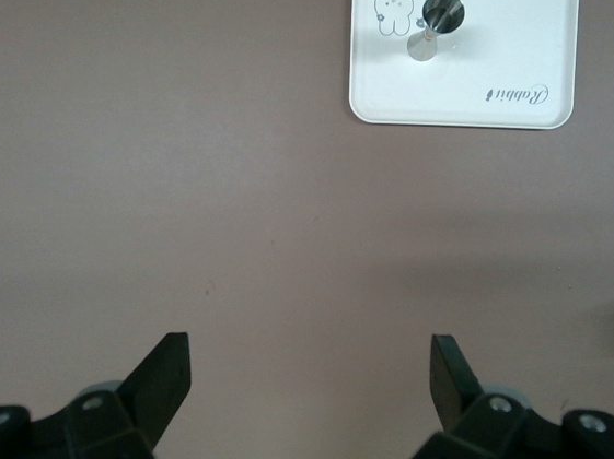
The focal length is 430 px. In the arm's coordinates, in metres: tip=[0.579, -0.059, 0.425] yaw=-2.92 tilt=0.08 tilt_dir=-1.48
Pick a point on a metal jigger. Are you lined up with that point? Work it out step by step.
Metal jigger: at (443, 10)
Where the gripper would land: (326, 243)
Offset right in the picture ≈ 0.135 m
Offset up in the picture ≈ 0.268 m
Picture right, in the arm's axes = (cos(yaw), sin(yaw)) = (cos(-2.92), sin(-2.92)) = (-0.976, -0.220)
Picture up, in the arm's axes = (-sin(yaw), cos(yaw)) = (0.220, -0.976)
Move = offset right · picture right + offset up · picture up = 0.135 · (-0.976, -0.220) + 0.268 · (0.220, -0.976) = (-0.073, -0.291) m
Goal = tip + move = (0.579, -0.059) + (-0.073, -0.291) = (0.506, -0.350) m
Length of the move = √((-0.073)² + (-0.291)²) = 0.300 m
Lined up (within 0.02 m)? 0.300 ≥ 0.02, so no
